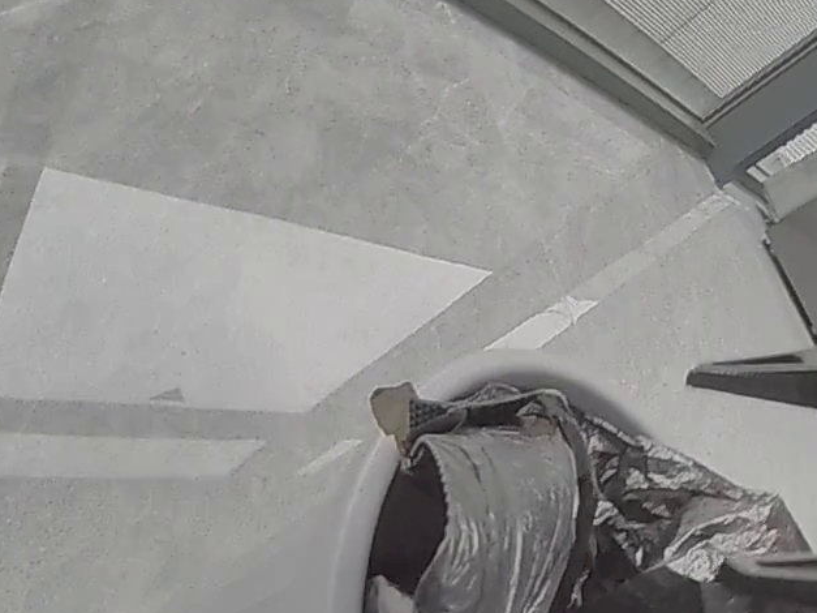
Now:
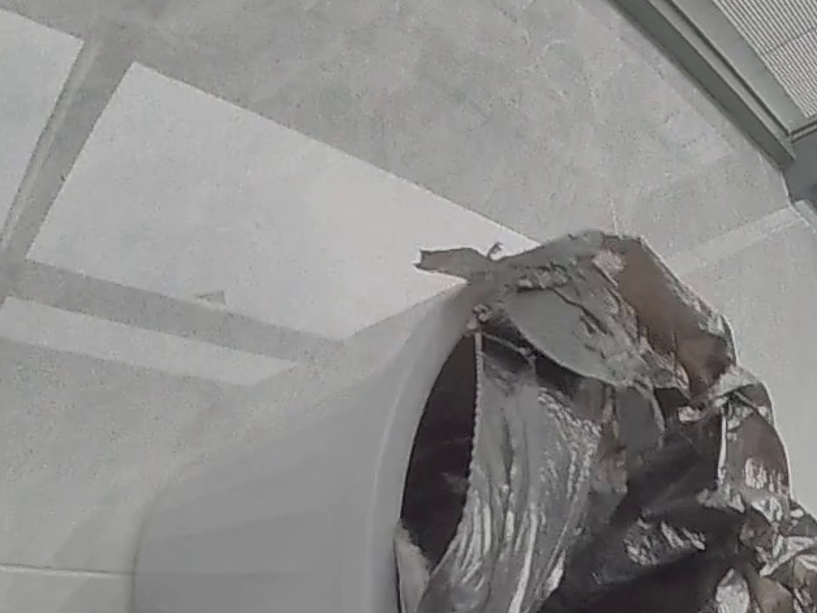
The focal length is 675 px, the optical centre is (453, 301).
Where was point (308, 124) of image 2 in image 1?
[216, 232]
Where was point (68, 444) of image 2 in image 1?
out of view
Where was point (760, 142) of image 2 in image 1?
[676, 136]
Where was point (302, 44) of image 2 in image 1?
[196, 149]
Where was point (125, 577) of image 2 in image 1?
out of view
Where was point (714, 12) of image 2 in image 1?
[607, 18]
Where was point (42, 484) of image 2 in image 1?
out of view
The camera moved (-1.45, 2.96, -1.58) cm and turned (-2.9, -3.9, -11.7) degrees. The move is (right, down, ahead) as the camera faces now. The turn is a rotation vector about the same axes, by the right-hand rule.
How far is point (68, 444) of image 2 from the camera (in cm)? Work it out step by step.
Same point in image 1: out of view, so can't triangulate
Estimated depth ~ 31.8 cm
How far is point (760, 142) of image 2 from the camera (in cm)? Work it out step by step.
Same point in image 1: (676, 136)
Lens distortion: too large to triangulate
Estimated depth ~ 150.4 cm
